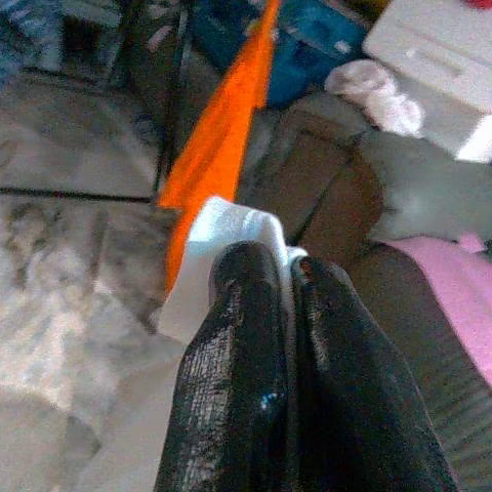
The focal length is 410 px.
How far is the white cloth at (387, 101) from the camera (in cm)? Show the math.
True size ~ 21.9 cm
Opposite edges: (338, 66), (421, 125)
Apparent size = sqrt((421 - 338)**2 + (125 - 66)**2) = 102 px
Depth = focal length * true size / apparent size = 410 * 21.9 / 102 = 88.0 cm
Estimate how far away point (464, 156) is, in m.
0.914
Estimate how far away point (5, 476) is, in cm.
59.9
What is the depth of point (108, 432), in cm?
69.7
